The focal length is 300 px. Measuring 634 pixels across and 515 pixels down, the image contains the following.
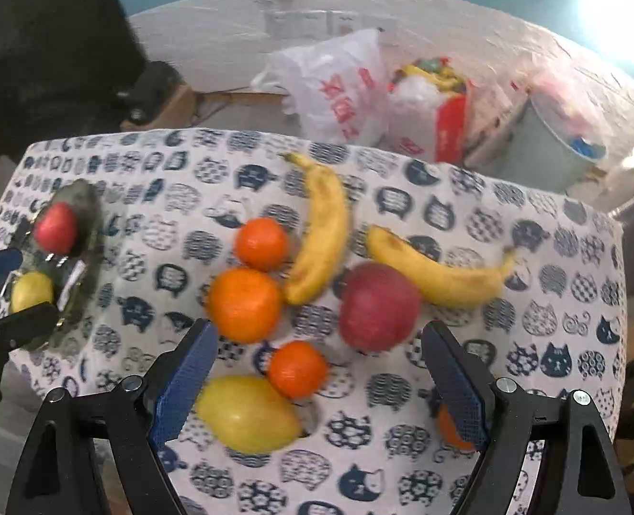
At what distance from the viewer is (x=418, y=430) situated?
0.218m

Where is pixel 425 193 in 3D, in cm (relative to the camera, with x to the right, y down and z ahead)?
(11.0, -6.5, 28.1)

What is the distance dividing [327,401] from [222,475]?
0.396 ft

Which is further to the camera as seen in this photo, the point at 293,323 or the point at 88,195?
the point at 88,195

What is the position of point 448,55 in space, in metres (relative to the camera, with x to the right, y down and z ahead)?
(0.328, -0.501, 0.556)

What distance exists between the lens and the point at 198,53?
72.4 cm

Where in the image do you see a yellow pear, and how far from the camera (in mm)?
(246,413), 188 mm

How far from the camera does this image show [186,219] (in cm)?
29.4

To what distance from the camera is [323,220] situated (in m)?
0.259

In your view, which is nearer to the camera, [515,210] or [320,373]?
[320,373]

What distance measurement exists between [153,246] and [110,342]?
0.115 meters

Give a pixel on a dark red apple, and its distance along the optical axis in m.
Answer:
[378,306], 0.202 m

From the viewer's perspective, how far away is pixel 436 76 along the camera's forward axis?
1.776ft

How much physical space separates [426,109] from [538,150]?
0.287 meters

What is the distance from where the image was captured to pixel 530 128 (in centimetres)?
48.9

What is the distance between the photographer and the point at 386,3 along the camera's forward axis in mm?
480

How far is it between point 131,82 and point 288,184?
0.907 metres

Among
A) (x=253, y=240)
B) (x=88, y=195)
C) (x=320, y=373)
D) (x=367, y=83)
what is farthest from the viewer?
(x=367, y=83)

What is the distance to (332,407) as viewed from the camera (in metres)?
0.235

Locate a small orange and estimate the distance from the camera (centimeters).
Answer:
(297, 368), 21.5 centimeters
